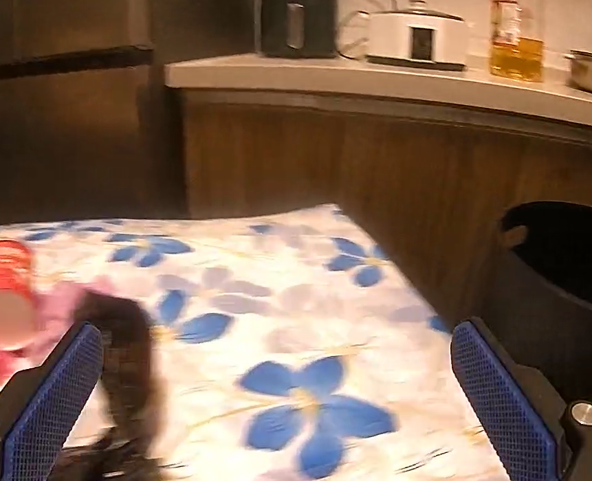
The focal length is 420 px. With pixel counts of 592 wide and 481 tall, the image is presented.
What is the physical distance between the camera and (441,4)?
1.124 metres

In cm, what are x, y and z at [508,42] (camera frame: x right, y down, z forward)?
(57.2, -51.0, 93.6)

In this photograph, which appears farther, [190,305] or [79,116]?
[79,116]

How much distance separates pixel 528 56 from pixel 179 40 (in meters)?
0.903

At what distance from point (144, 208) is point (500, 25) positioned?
102.1 centimetres

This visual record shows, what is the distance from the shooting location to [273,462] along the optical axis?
0.709ft

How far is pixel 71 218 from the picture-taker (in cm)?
97.3

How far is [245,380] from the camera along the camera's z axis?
271 millimetres

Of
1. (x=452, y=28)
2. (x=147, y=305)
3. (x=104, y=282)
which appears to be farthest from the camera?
(x=452, y=28)

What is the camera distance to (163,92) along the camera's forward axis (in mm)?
863

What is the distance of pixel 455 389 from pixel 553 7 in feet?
4.352

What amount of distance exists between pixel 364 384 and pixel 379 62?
924 mm

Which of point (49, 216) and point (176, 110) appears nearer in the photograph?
point (176, 110)

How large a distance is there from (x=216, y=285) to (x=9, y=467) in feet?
1.086

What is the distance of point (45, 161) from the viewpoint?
3.027 ft

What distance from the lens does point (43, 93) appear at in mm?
836

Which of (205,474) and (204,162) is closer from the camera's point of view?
(205,474)

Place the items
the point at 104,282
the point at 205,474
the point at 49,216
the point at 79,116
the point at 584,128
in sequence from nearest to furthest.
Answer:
the point at 205,474 < the point at 104,282 < the point at 584,128 < the point at 79,116 < the point at 49,216

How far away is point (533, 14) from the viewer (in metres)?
0.897

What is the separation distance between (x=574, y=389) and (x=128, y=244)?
45.0 cm

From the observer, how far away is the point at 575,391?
247 mm

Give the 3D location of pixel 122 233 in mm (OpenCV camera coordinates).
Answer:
(-205, -6, 473)

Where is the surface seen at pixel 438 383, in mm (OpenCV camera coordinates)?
(104, 105, 287)
